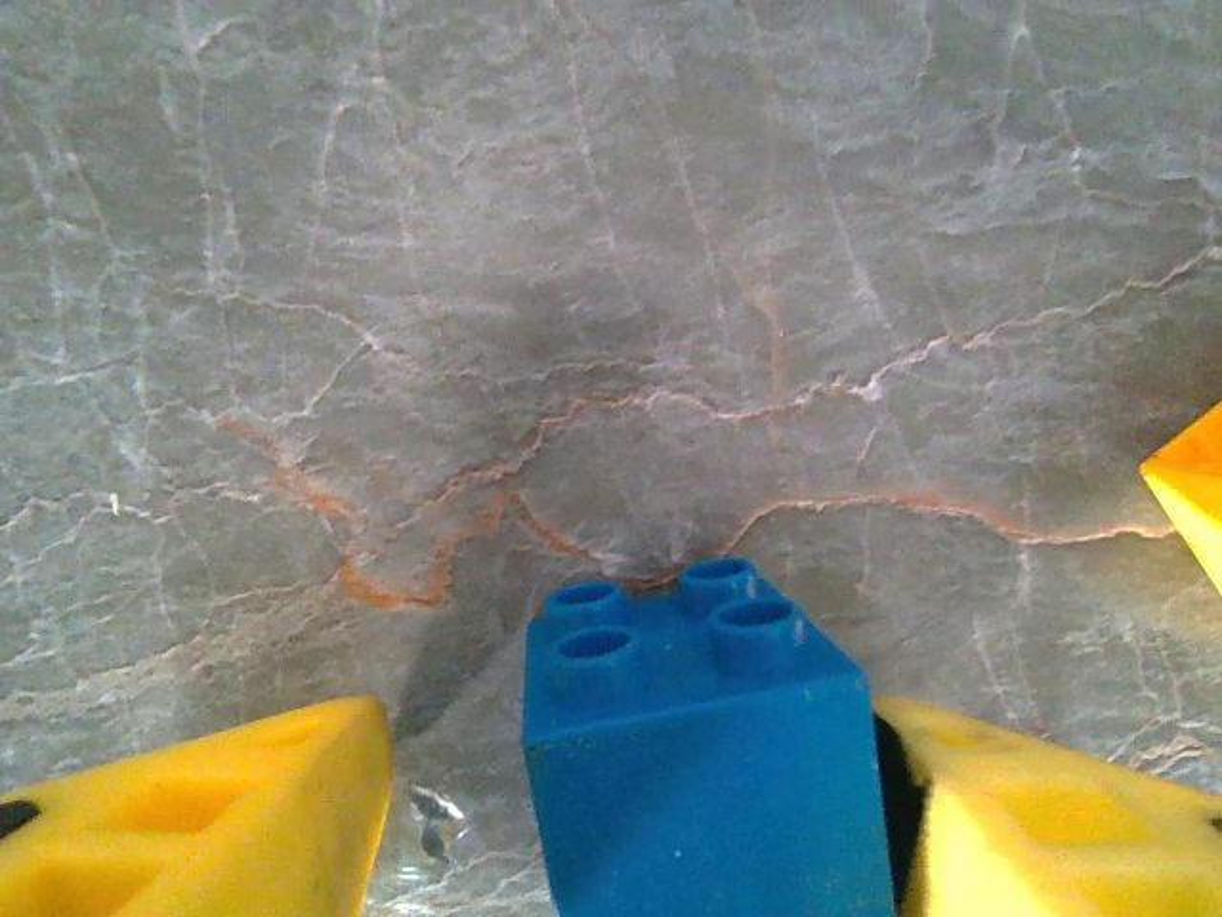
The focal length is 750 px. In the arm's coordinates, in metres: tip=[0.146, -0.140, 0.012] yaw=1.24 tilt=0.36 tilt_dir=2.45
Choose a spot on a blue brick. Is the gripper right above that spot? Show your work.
Blue brick: at (707, 803)
Where the gripper would land: (611, 738)
Gap right in the image ≈ 0.005 m
Gap up in the image ≈ 0.006 m (as if seen from straight overhead; perspective puts the point's pixel below the landing spot)
Image right, in the arm's axes = (cos(yaw), sin(yaw)) = (cos(1.24), sin(1.24)) = (0.325, 0.946)
Image up, in the arm's axes = (-sin(yaw), cos(yaw)) = (-0.946, 0.325)
Move = gap right × image right + gap up × image up = 0.005 × (0.325, 0.946) + 0.006 × (-0.946, 0.325) = (-0.004, 0.007) m
Target = tip + move = (0.146, -0.140) + (-0.004, 0.007) = (0.142, -0.133) m
Distance to move = √((-0.004)² + 0.007²) = 0.008 m
Lined up (within 0.02 m)? 0.008 < 0.02, so yes
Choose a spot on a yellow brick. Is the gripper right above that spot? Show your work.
Yellow brick: at (1188, 488)
Where the gripper would land: (611, 738)
Gap right in the image ≈ 0.072 m
Gap up in the image ≈ 0.030 m
Image right, in the arm's axes = (cos(yaw), sin(yaw)) = (cos(1.24), sin(1.24)) = (0.325, 0.946)
Image up, in the arm's axes = (-sin(yaw), cos(yaw)) = (-0.946, 0.325)
Move = gap right × image right + gap up × image up = 0.072 × (0.325, 0.946) + 0.030 × (-0.946, 0.325) = (-0.005, 0.078) m
Target = tip + move = (0.146, -0.140) + (-0.005, 0.078) = (0.141, -0.062) m
Distance to move = √((-0.005)² + 0.078²) = 0.078 m
Lined up (within 0.02 m)? 0.078 ≥ 0.02, so no
